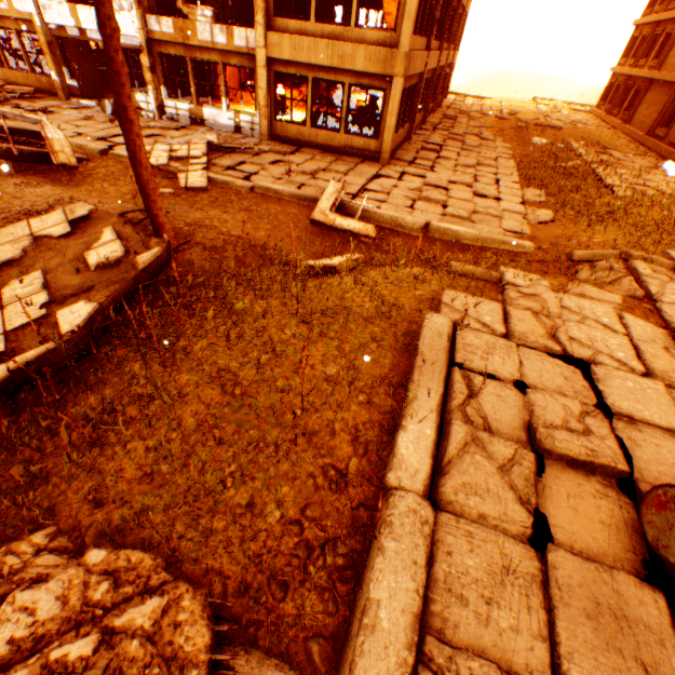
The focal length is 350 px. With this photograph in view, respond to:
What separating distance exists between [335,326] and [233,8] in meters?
20.8

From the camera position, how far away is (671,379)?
4.27 m

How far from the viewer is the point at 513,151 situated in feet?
56.6

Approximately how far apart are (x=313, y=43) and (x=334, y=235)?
803 cm

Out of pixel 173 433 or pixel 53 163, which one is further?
pixel 53 163

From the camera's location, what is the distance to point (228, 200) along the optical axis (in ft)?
30.3

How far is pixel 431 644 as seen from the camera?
6.94 feet

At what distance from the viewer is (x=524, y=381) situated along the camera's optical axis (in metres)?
3.99

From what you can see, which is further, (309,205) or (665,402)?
(309,205)

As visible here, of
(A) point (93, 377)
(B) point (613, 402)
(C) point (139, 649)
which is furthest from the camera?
(A) point (93, 377)

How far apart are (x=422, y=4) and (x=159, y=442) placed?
15421 mm

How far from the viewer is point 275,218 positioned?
28.5 ft

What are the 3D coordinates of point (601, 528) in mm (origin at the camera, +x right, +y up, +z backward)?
(2132, -1546, -2810)

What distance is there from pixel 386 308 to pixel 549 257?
546 cm

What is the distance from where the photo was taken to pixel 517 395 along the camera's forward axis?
3.79 meters

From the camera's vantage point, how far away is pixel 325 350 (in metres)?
3.96

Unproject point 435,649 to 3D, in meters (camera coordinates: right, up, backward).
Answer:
(0.59, -1.89, -2.10)

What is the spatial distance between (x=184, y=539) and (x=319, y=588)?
107 centimetres

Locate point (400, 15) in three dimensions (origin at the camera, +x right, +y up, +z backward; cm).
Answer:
(192, 985, -1056)

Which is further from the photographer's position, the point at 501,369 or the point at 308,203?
the point at 308,203

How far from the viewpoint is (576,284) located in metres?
6.07

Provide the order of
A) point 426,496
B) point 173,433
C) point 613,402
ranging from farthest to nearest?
point 613,402, point 173,433, point 426,496

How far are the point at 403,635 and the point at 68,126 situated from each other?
17456 millimetres
